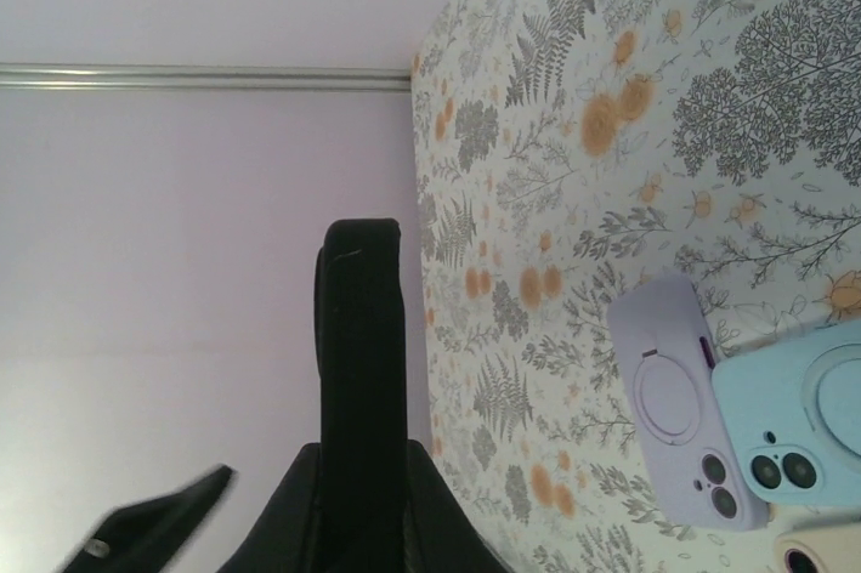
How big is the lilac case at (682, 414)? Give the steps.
Real span ≈ 15.2 cm
Endpoints: (640, 287), (720, 529)
Apparent span = √((720 - 640)² + (529 - 287)²) = 255 px
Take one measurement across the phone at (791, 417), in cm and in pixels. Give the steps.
Real span ≈ 8.1 cm
Endpoints: (791, 340), (791, 503)
Apparent span = 503 - 340 = 163 px
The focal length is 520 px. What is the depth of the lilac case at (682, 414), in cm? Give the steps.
Depth = focal length · real span / apparent span = 520 · 15.2 / 255 = 31.0 cm
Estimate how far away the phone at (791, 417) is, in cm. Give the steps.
Depth = focal length · real span / apparent span = 520 · 8.1 / 163 = 25.8 cm
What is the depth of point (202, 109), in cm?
86.1
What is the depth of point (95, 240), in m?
0.823
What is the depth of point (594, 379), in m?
0.422
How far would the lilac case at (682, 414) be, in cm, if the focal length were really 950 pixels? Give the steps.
Depth = focal length · real span / apparent span = 950 · 15.2 / 255 = 56.6 cm
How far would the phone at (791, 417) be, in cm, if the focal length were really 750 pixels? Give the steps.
Depth = focal length · real span / apparent span = 750 · 8.1 / 163 = 37.3 cm
